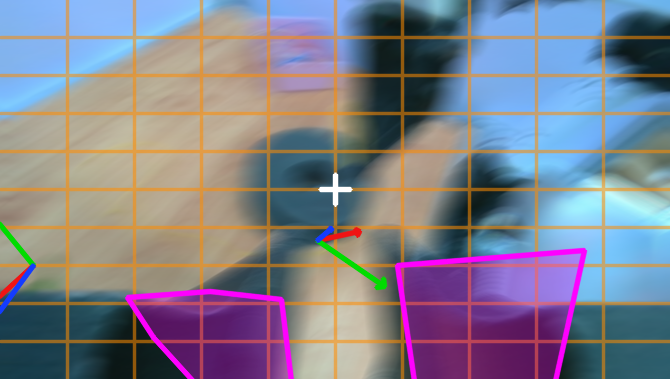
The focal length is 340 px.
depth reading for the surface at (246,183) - 596mm.
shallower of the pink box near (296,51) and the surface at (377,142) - The surface at (377,142).
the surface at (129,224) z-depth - 509mm.
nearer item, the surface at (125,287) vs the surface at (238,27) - The surface at (125,287).
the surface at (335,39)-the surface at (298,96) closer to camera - The surface at (298,96).
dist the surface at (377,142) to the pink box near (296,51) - 657mm.
